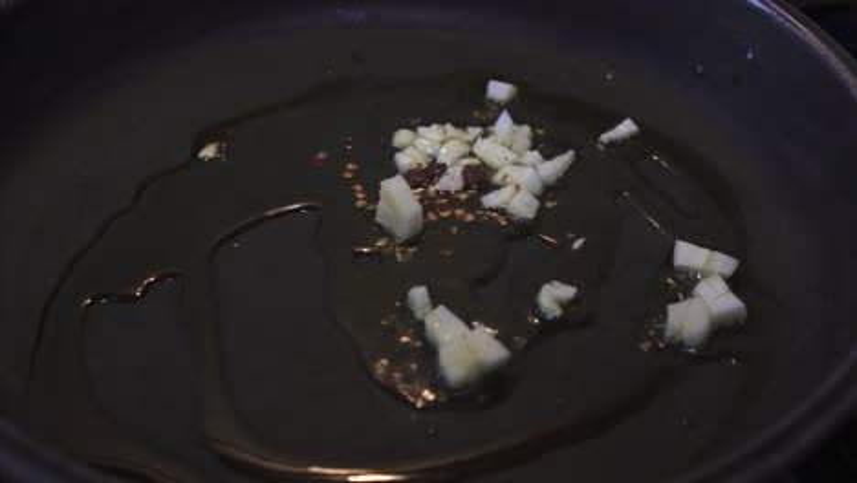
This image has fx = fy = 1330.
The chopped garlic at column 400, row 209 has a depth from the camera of 13 inches.
